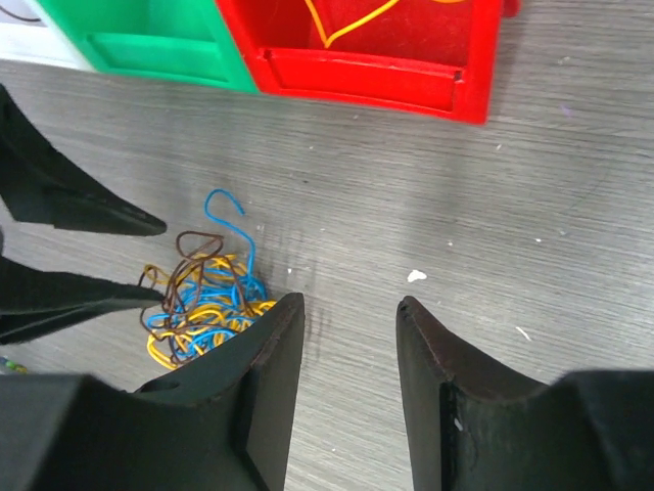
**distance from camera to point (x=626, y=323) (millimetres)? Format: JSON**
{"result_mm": 206}

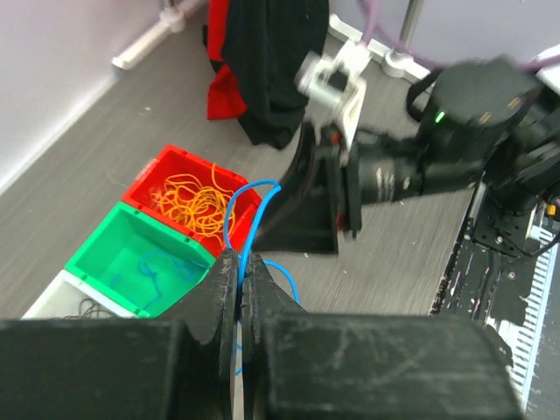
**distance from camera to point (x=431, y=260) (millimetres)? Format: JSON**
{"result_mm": 595}

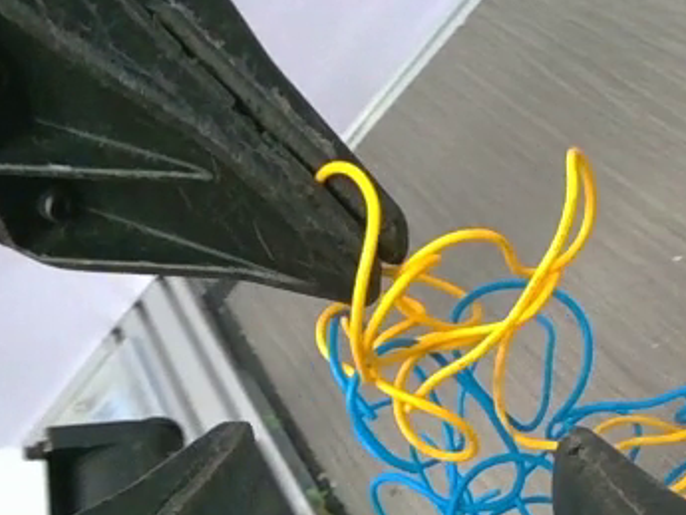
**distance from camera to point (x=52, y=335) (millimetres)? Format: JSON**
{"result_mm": 710}

